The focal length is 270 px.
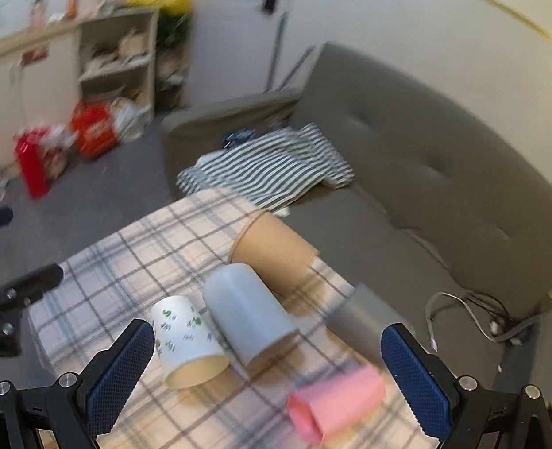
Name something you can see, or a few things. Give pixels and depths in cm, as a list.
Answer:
- pink cup (336, 403): 21.1 cm
- white leaf-print cup (187, 350): 21.2 cm
- tan cup (274, 252): 31.2 cm
- light blue cup (252, 319): 25.0 cm
- grey cup (362, 323): 28.1 cm

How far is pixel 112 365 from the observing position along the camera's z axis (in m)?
0.068

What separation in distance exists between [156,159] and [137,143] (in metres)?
0.241

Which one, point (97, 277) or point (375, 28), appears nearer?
point (97, 277)

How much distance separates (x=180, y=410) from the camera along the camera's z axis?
0.724 feet

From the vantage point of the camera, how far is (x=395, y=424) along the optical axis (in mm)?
246

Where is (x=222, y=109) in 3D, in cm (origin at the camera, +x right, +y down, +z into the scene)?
(-17.9, -39.6, 86.7)

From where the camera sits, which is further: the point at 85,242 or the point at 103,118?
the point at 103,118

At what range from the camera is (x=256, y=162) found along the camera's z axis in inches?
32.82

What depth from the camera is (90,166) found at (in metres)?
1.214

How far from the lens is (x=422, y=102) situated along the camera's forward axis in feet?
2.284

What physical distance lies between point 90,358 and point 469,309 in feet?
3.009

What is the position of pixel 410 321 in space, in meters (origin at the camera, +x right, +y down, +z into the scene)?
(0.347, 0.242, 0.606)

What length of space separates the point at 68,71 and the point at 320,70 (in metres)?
1.272

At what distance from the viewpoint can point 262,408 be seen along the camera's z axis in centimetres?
24.3

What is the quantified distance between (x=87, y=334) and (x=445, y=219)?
91.6 centimetres

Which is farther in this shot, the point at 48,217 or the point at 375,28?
the point at 48,217

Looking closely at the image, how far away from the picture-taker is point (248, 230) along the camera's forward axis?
1.044 ft
